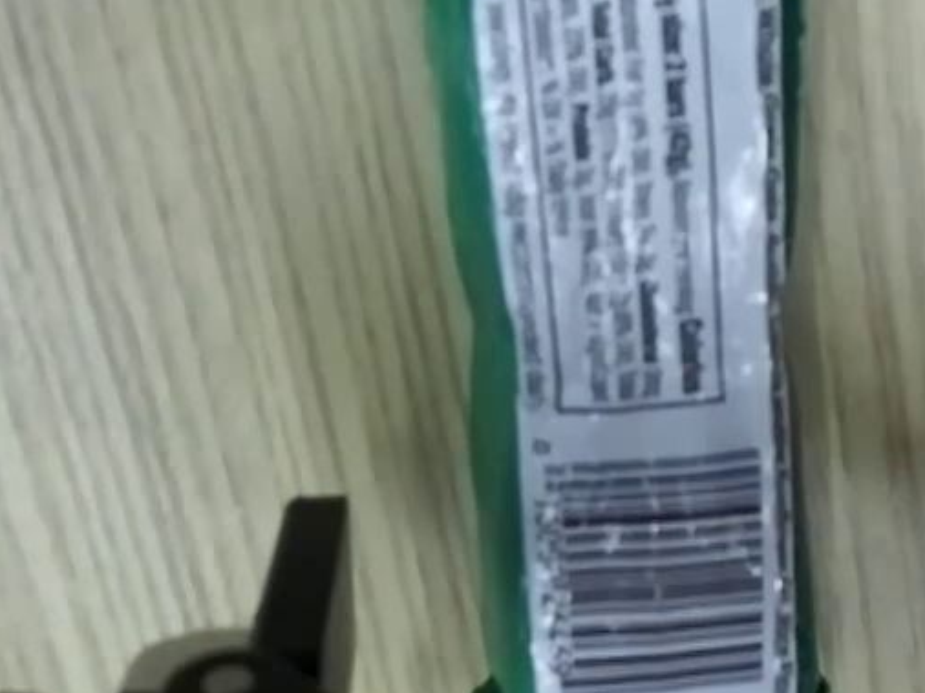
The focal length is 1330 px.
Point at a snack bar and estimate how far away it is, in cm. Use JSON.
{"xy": [640, 169], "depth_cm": 14.3}
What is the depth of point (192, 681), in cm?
11.1
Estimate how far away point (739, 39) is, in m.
0.139
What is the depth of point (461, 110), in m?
0.146
